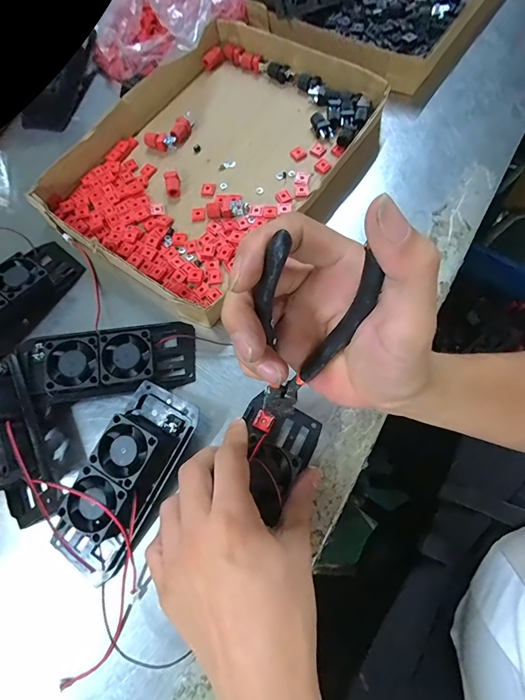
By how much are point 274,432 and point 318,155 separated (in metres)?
0.29

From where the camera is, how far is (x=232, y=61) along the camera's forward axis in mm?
441

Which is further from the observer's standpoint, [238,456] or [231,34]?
[231,34]

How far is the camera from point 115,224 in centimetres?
36.6

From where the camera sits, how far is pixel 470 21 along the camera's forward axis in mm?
416

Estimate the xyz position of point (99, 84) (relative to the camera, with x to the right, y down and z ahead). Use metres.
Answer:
(-0.201, -0.329, 0.461)

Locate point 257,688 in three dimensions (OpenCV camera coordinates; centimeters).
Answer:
(-0.2, 15.6, 17.2)

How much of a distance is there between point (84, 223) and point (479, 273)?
893 millimetres

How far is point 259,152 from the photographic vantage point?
1.297ft

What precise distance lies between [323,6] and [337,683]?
0.78 metres

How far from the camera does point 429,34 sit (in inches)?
16.79

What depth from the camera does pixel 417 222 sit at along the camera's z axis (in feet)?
1.18

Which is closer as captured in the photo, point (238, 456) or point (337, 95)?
point (238, 456)

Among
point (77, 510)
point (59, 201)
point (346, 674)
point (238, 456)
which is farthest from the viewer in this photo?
point (346, 674)

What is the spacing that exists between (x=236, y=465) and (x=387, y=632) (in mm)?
385

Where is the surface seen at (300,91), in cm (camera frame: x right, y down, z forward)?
(4.2, -29.2, 42.0)

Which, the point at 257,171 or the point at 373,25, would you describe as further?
the point at 373,25

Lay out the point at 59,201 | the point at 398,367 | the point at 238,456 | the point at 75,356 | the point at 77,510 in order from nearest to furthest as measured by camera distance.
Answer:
the point at 398,367 < the point at 238,456 < the point at 77,510 < the point at 75,356 < the point at 59,201

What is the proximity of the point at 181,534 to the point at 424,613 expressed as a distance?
1.301 ft

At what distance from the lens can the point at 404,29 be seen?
0.43 m

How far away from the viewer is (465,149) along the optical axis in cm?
38.1

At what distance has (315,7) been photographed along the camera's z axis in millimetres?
433

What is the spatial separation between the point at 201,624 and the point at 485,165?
45.1 centimetres
